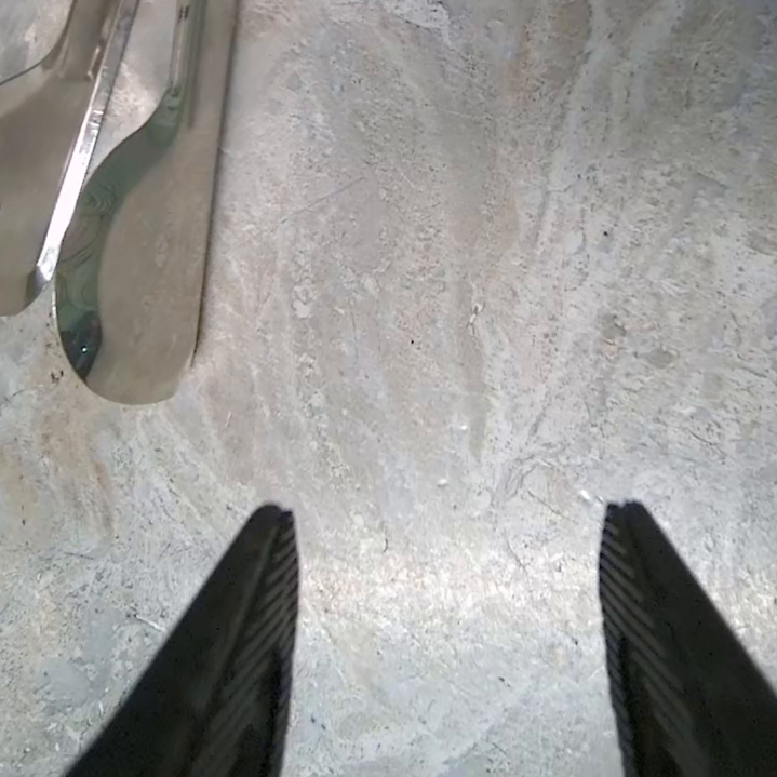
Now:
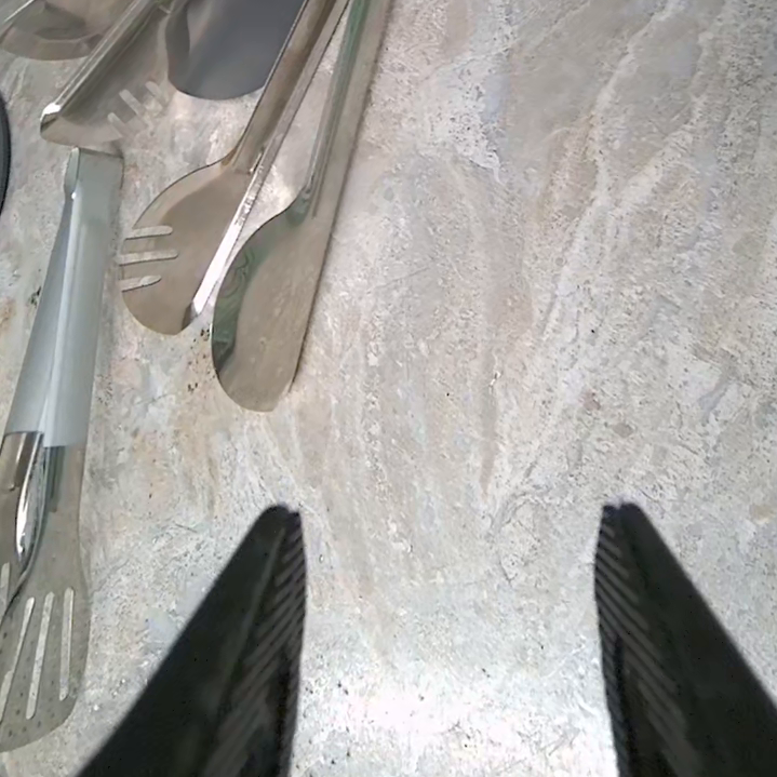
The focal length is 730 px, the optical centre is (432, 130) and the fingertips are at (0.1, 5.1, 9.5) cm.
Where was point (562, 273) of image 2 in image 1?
[555, 160]
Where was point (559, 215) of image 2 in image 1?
[542, 81]
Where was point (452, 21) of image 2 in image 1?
out of view
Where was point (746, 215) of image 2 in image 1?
out of view
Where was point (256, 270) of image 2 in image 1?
[118, 212]
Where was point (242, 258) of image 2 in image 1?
[91, 199]
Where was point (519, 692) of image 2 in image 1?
[551, 699]
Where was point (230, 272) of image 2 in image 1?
[78, 220]
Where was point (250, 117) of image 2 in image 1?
out of view
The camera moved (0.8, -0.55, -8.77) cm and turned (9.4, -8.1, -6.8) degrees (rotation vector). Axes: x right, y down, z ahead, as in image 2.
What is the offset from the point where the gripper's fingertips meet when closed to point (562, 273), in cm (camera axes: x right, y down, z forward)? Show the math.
Match in image 1: (555, 160)
Lens distortion: small
Corrected for the turn = (555, 160) rotated by (-9.4, 8.1, 6.8) degrees = (656, 307)
Parallax in x = 656 − 562 = 94 px
Pixels from centre = 656 − 432 = 224 px
Depth = (focal length × move right − pixels from centre × move ahead) / parallax = (730 × 0.8 − 224 × (-8.77)) / 94 = (584 − (-1964.48)) / 94 = 2548.48 / 94 = 27.1 cm
Right of the camera ≈ 4.8 cm
Down from the camera ≈ 4.9 cm
From the fingertips = (right, down, depth) − fingertips = (4.8, 4.9, 27.1) − (0.1, 5.1, 9.5) = (4.7, -0.2, 17.6) cm
Would the fingertips close on that exact spot? no
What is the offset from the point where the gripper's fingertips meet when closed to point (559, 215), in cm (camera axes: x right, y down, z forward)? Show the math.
Match in image 1: (542, 81)
Lens distortion: small
Corrected for the turn = (542, 81) rotated by (-9.4, 8.1, 6.8) degrees = (649, 222)
Parallax in x = 649 − 559 = 90 px
Pixels from centre = 649 − 432 = 217 px
Depth = (focal length × move right − pixels from centre × move ahead) / parallax = (730 × 0.8 − 217 × (-8.77)) / 90 = (584 − (-1903.09)) / 90 = 2487.09 / 90 = 27.6 cm
Right of the camera ≈ 4.8 cm
Down from the camera ≈ 3.0 cm
From the fingertips = (right, down, depth) − fingertips = (4.8, 3.0, 27.6) − (0.1, 5.1, 9.5) = (4.7, -2.1, 18.1) cm
Would the fingertips close on that exact spot? no
